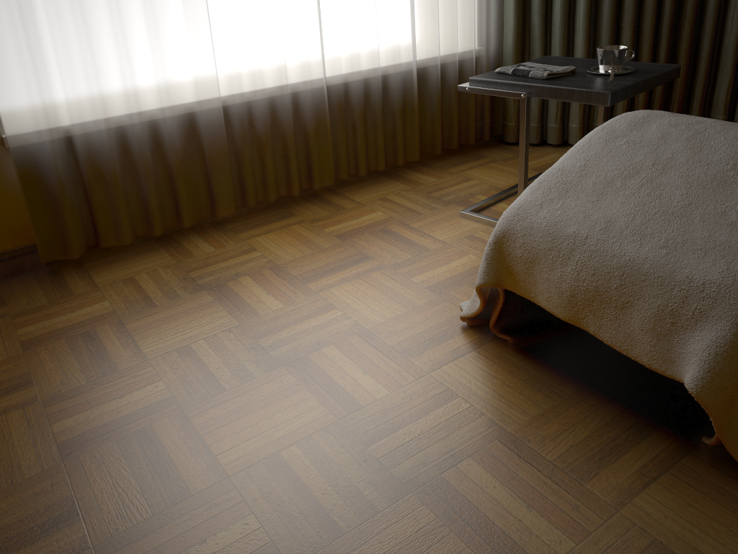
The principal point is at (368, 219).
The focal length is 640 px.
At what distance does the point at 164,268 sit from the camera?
216 cm

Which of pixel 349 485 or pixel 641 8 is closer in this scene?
pixel 349 485

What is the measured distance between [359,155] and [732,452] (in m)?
1.90

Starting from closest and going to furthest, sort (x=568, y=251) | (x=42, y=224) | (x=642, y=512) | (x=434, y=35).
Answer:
(x=642, y=512) → (x=568, y=251) → (x=42, y=224) → (x=434, y=35)

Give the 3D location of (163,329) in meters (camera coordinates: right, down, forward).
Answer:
(-0.58, 0.31, 1.79)

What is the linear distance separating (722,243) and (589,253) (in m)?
0.24

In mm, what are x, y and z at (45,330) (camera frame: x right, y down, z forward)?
(-931, 319, 1830)

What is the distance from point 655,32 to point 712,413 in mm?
2342

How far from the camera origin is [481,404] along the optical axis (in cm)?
141

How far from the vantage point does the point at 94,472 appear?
4.25 ft

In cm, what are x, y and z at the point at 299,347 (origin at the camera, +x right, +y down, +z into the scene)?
(-18, 33, 167)

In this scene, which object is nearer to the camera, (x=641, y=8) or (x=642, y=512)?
(x=642, y=512)

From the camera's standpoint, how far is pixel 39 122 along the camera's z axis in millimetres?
1993

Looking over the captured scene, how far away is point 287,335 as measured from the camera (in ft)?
5.64

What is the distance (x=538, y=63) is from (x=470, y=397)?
1.30 m

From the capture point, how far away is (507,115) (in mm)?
3143

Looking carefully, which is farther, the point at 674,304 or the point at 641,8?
the point at 641,8

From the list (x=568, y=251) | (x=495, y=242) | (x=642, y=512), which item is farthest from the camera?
(x=495, y=242)

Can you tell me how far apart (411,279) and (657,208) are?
2.73 feet

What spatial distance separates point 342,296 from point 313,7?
1180mm

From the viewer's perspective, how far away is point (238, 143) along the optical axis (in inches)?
95.8

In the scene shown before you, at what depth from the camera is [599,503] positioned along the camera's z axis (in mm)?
1141

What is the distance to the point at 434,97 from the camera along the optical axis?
2.91 metres
